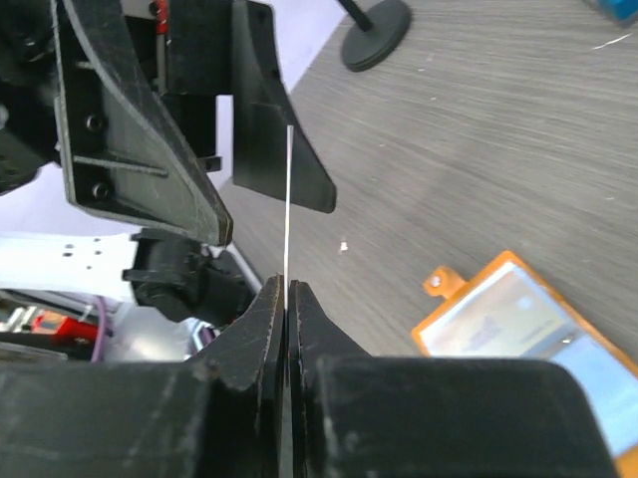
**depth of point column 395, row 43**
55.5cm

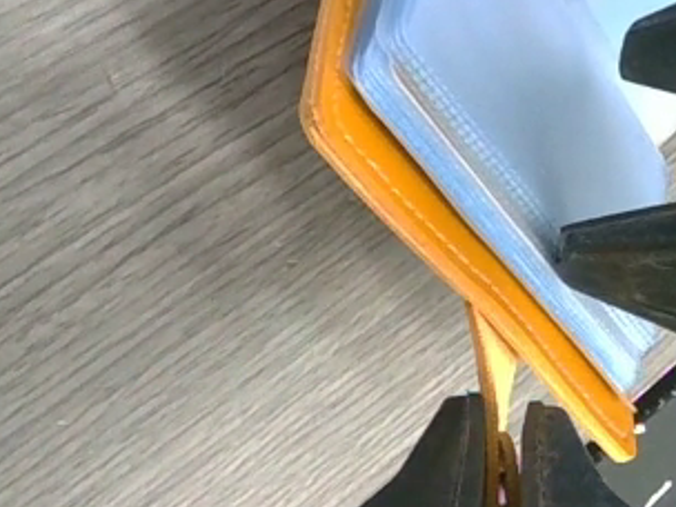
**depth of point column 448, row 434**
12.2cm

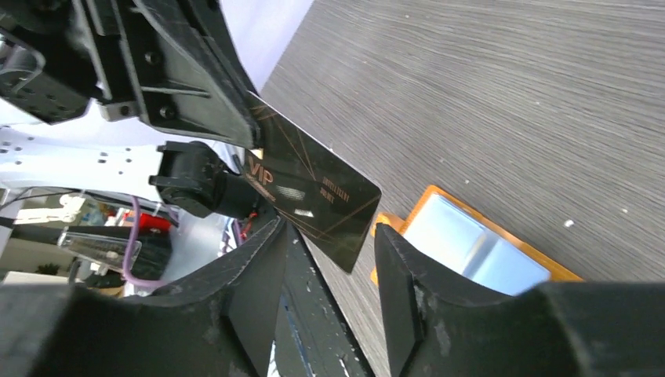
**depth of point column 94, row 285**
145.3cm

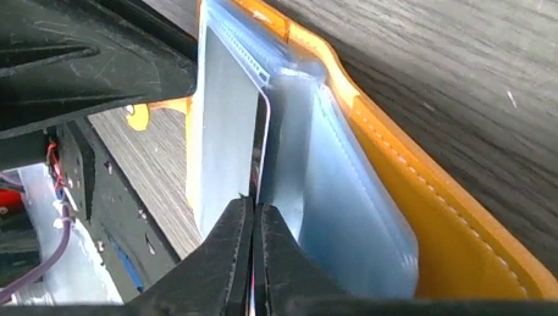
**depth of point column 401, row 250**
10.8cm

